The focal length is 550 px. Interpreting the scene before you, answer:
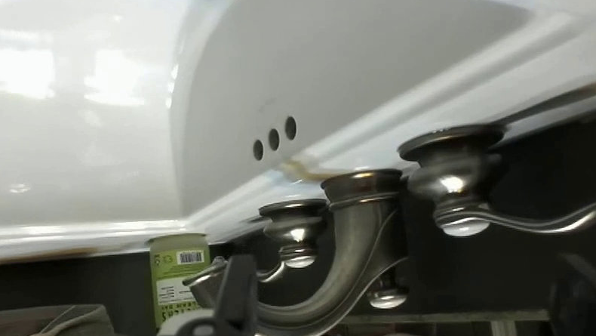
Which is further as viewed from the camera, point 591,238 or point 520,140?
point 520,140

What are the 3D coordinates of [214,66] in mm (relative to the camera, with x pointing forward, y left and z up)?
(462, 68, 83)

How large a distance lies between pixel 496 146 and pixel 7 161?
0.385 meters

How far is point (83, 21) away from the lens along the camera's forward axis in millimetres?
422

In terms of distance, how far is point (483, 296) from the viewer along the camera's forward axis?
36.5cm

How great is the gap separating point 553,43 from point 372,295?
23.9 cm

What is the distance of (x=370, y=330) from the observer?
2.378 feet

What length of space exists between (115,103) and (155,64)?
51 millimetres

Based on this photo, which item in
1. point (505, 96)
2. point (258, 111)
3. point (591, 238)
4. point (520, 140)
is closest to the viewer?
point (505, 96)

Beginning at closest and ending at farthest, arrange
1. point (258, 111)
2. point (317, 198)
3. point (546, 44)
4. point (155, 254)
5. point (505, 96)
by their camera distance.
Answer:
point (546, 44) < point (505, 96) < point (258, 111) < point (317, 198) < point (155, 254)

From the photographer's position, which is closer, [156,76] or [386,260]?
[386,260]

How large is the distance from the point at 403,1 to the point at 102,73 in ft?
0.971

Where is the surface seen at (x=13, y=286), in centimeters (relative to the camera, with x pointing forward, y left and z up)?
(61.8, 31.9, -13.3)

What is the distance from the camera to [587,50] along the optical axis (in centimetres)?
22.0

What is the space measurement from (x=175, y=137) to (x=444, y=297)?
0.980 ft

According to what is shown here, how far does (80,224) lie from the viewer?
521 mm

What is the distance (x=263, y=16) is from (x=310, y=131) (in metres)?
0.094

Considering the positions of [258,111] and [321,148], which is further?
[258,111]

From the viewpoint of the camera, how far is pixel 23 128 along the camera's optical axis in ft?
1.507

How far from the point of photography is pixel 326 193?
41.7 centimetres

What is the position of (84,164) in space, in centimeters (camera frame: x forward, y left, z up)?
(50.7, 19.3, 0.2)

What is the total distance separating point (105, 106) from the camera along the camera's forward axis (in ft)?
1.618

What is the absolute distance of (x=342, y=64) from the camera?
312mm
